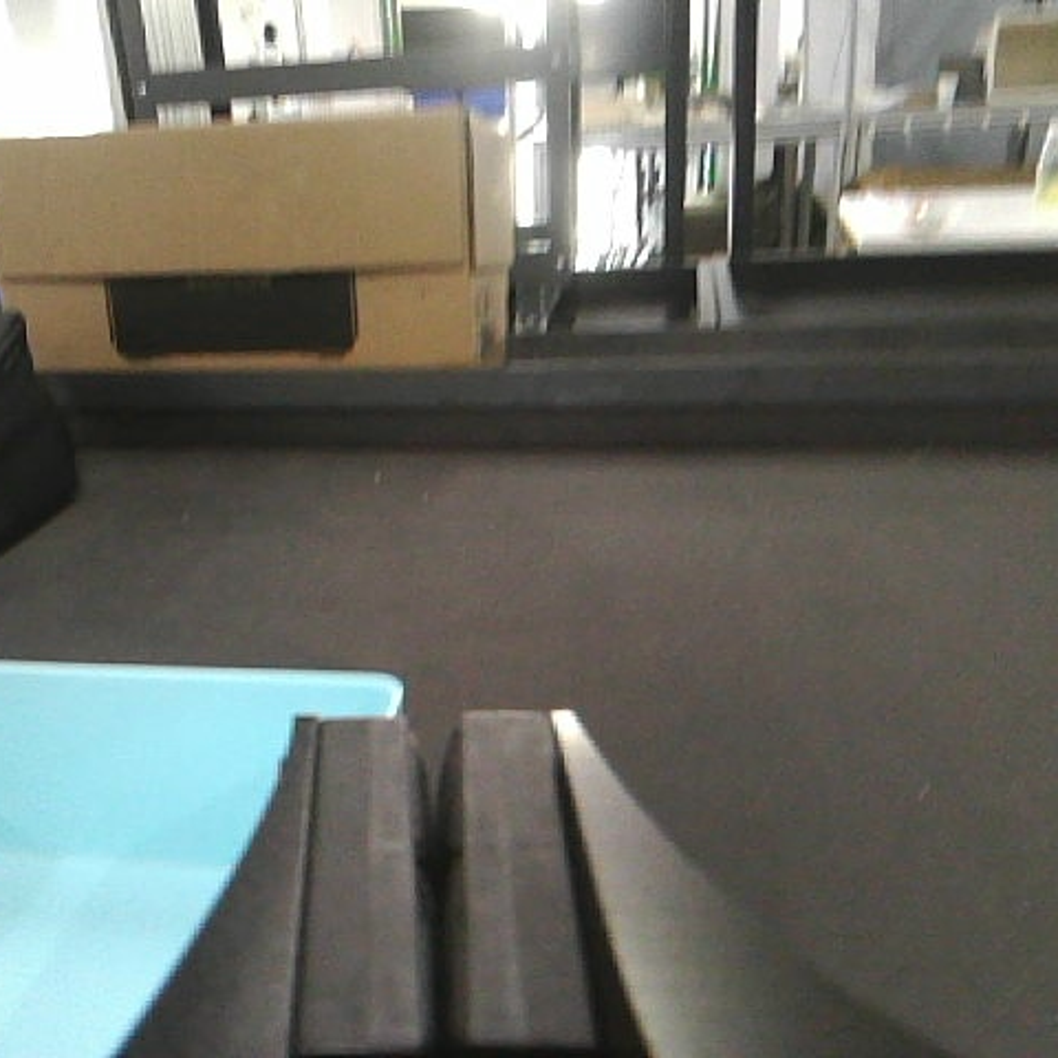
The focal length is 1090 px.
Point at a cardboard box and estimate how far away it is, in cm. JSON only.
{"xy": [241, 245], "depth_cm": 98.3}
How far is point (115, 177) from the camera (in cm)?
98.8
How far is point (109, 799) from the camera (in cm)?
49.6
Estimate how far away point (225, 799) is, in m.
0.48
